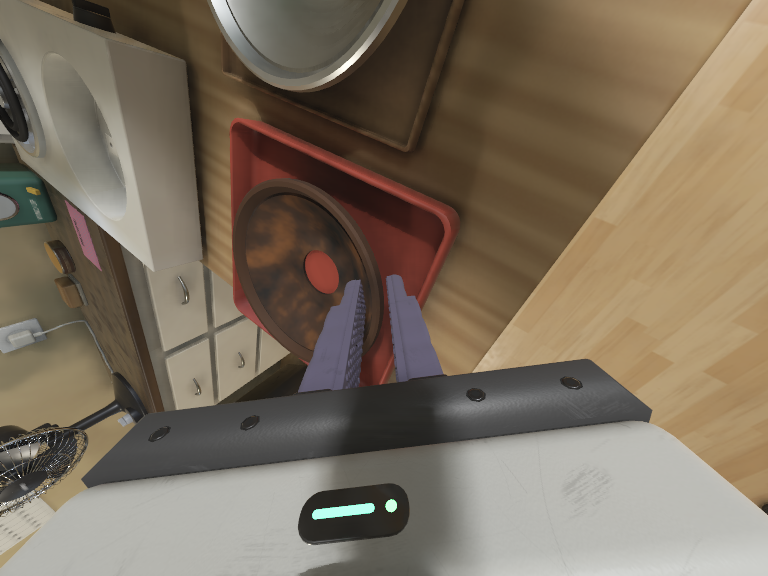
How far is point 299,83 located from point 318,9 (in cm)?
6.4

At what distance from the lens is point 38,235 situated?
27.52 inches

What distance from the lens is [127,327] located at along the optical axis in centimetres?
64.5

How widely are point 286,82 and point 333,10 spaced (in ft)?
0.20

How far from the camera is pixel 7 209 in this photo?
0.54 meters

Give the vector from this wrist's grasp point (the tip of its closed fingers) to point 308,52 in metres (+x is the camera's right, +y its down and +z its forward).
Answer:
(-0.046, -0.167, -0.020)

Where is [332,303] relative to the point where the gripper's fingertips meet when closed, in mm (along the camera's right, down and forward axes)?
(-50, 14, 90)

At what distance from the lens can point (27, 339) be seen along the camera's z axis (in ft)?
2.50

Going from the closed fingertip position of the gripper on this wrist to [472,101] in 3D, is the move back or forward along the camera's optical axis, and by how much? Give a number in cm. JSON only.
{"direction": "back", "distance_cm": 3.5}

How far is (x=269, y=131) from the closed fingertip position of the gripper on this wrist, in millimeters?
165

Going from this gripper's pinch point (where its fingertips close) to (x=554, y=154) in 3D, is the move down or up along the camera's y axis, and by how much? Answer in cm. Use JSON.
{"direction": "up", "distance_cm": 8.3}

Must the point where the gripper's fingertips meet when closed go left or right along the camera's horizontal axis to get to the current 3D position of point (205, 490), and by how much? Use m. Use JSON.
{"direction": "left", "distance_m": 0.029}

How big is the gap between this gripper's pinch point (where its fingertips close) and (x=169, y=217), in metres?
0.31

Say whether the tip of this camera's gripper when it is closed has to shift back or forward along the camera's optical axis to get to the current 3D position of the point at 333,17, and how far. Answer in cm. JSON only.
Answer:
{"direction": "back", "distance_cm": 2.0}

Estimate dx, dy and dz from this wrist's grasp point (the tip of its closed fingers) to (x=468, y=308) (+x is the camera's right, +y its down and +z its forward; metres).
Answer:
(0.077, 0.014, 0.017)

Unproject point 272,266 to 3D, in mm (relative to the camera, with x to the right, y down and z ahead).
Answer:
(-127, -24, 308)

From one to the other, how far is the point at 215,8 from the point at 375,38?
14.1 centimetres

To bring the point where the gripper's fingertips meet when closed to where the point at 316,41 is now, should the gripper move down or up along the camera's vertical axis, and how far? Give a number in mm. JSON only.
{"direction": "up", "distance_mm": 175}

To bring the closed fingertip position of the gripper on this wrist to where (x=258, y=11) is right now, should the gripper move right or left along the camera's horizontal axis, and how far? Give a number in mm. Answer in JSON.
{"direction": "left", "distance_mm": 86}

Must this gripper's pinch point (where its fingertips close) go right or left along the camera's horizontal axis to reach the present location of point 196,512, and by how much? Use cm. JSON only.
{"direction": "left", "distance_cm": 2.8}
